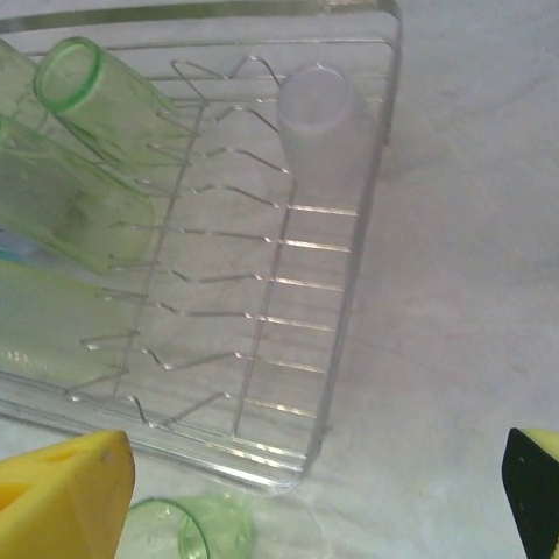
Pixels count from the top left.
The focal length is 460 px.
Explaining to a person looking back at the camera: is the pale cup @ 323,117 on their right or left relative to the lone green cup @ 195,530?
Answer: Left
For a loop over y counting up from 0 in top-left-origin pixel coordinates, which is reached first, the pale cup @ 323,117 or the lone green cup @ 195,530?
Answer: The pale cup
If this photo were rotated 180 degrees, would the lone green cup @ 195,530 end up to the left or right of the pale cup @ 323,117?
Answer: Right
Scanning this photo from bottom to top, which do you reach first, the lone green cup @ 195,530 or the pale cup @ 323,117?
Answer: The lone green cup
